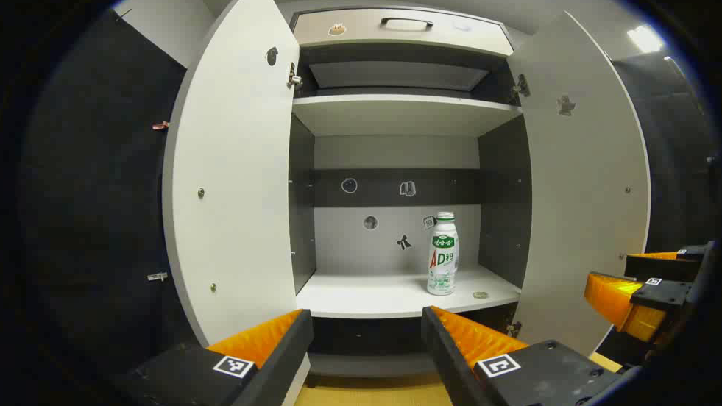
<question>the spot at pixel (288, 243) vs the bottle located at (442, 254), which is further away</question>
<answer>The bottle located at (442, 254) is further.</answer>
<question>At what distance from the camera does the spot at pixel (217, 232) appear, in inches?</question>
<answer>Approximately 7.7 in.</answer>
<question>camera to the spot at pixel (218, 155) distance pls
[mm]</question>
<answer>Roughly 197 mm from the viewpoint.</answer>
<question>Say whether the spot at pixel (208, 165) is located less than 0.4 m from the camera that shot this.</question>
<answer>yes</answer>
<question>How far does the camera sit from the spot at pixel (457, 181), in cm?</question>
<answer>Close to 67.7 cm.</answer>
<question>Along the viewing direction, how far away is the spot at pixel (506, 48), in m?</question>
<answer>Around 0.359 m.</answer>
